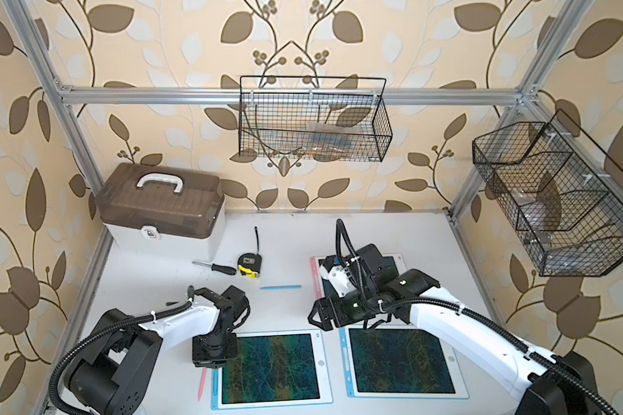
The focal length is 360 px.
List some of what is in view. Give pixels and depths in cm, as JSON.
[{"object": "brown lid white toolbox", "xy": [178, 213], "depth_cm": 94.5}, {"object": "yellow black tape measure", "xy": [249, 265], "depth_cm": 105.4}]
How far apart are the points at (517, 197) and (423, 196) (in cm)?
38.6
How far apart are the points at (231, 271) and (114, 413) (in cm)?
63.3
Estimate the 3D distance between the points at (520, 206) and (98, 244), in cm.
117.5
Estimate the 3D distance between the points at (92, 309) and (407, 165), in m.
1.03
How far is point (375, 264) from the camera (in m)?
0.65
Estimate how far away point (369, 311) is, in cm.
67.4
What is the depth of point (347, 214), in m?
1.23
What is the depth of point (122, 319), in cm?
50.8
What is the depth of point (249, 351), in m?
0.92
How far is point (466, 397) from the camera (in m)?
0.85
